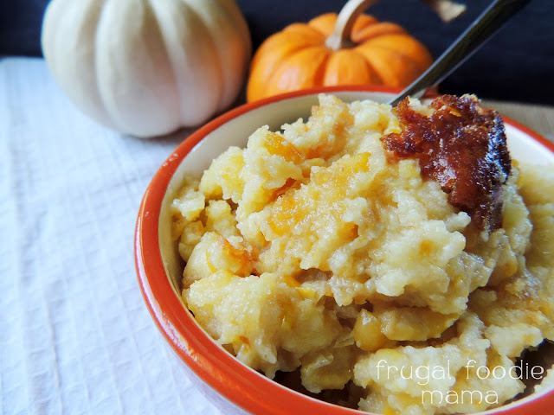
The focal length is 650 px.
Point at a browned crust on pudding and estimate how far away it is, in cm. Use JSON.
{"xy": [458, 152], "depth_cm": 17.1}
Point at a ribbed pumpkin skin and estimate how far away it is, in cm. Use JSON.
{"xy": [340, 65], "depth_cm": 26.7}
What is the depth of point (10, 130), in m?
0.286
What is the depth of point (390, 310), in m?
0.161
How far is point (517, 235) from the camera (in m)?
0.173
